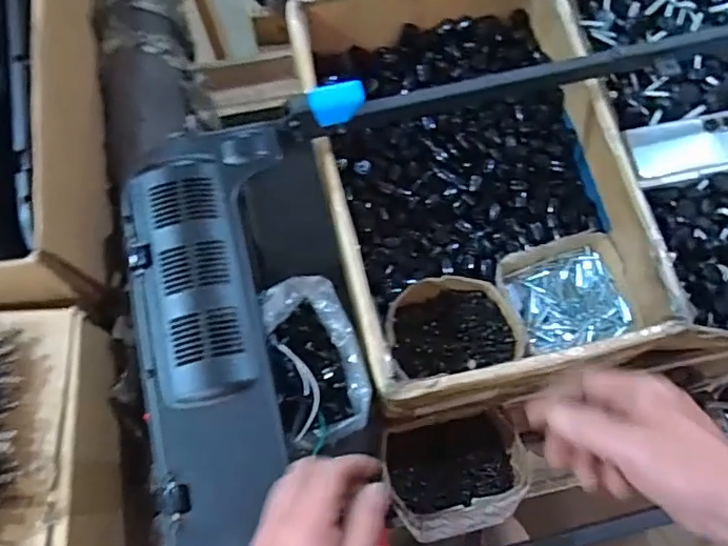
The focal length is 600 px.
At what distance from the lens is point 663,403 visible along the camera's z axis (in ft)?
1.257

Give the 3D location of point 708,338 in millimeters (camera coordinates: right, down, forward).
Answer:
(400, 77, 666)

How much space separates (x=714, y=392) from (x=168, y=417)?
0.728m

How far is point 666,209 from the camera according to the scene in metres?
0.806

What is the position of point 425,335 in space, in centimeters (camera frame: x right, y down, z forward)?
(8.2, 8.4, 76.8)

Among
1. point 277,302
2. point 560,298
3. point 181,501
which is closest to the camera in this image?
point 181,501

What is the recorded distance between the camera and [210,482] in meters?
0.529

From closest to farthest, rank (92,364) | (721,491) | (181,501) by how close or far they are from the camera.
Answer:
1. (721,491)
2. (181,501)
3. (92,364)

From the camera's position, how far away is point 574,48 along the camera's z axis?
76.4 centimetres

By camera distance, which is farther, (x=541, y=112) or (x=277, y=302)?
(x=541, y=112)

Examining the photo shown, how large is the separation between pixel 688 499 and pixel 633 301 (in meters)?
0.410

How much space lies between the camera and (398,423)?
2.434ft

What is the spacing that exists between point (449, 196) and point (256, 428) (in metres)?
0.448

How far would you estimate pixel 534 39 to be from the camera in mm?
866

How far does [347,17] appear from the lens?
0.818 meters

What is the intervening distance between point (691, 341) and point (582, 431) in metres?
0.358

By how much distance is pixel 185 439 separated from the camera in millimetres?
538

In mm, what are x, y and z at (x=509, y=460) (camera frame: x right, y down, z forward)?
(186, 239, 729)

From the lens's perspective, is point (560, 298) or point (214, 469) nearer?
point (214, 469)

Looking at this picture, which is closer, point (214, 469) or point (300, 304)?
point (214, 469)

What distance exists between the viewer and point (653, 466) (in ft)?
1.190

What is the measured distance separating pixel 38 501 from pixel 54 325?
0.526 ft

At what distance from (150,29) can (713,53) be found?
768 mm
